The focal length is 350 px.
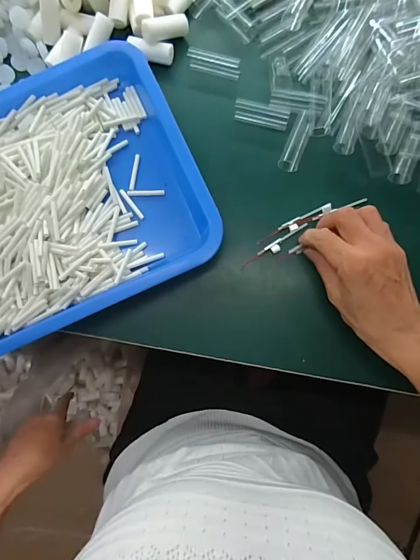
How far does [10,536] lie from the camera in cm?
56.9

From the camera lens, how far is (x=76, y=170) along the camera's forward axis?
369 millimetres

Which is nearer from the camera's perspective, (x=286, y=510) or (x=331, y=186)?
(x=286, y=510)

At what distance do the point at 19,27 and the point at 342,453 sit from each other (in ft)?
2.263

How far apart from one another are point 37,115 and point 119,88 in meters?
0.095

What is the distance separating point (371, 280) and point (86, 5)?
418 mm

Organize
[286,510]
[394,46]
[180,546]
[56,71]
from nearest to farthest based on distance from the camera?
[180,546] < [286,510] < [394,46] < [56,71]

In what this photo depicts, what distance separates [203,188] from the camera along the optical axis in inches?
13.59

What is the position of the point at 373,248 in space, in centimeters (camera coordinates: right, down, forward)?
(13.5, -2.6, 29.0)

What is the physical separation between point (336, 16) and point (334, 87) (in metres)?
0.068

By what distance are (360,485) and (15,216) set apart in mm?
568

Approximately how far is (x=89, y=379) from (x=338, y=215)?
2.516 ft

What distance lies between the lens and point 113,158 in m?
0.379

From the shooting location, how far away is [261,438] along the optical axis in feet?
1.334

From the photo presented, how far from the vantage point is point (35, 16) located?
0.391 m

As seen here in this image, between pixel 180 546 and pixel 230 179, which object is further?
pixel 230 179

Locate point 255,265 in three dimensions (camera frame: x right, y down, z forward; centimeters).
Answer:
(4.8, -1.5, 36.2)

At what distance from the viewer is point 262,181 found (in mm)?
378

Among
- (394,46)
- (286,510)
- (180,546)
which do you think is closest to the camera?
(180,546)

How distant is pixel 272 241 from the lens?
364 millimetres

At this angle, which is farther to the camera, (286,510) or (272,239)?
(272,239)

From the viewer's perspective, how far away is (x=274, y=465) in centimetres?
35.6

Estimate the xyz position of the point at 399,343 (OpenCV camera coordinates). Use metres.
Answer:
(0.156, 0.052, 0.286)
